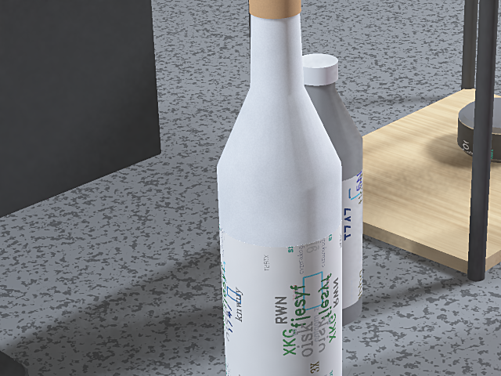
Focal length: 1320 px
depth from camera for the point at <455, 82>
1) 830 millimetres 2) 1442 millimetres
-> 2) 1442 millimetres
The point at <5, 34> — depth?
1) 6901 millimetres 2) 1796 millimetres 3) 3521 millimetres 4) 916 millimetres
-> 4) 916 millimetres
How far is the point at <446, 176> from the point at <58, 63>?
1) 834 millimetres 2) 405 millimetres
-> 2) 405 millimetres
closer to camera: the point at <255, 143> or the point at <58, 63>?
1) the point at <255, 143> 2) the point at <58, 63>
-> 1) the point at <255, 143>
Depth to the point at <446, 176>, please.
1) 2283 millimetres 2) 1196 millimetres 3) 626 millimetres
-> 2) 1196 millimetres
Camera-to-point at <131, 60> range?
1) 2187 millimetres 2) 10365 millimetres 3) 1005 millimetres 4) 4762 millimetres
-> 3) 1005 millimetres
